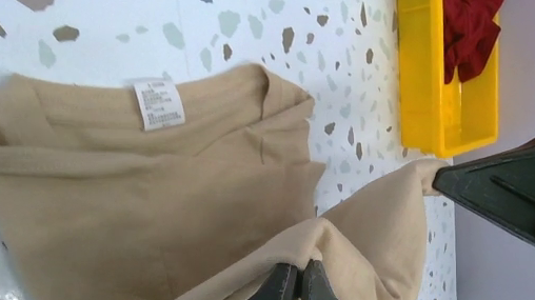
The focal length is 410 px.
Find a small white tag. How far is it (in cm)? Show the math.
Location: (159, 104)
Edges: (153, 79), (166, 128)
Size in the image = sqrt((166 - 153)^2 + (128 - 79)^2) = 51 px
Real size: about 3.3 cm
Depth = focal length * real size / size in the image = 410 * 3.3 / 51 = 26.5 cm
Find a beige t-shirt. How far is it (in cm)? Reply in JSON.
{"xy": [117, 225], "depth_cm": 25.9}
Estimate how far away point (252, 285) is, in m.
0.14
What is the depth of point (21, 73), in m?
0.21
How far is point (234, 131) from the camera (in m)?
0.33
